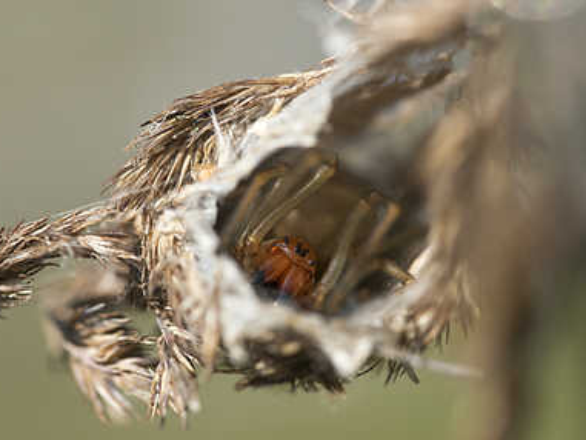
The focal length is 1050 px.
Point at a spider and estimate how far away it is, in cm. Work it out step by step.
Pixel: (294, 248)
Edges: (234, 208), (412, 279)
Size in the image = √((412 - 234)² + (279 - 208)²) = 192 px
Actual size ≈ 1.6 cm
Depth = focal length · actual size / size in the image = 1050 · 1.6 / 192 = 8.8 cm
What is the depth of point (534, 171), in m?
0.071
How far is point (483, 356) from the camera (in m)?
0.071
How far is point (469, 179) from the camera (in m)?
0.071
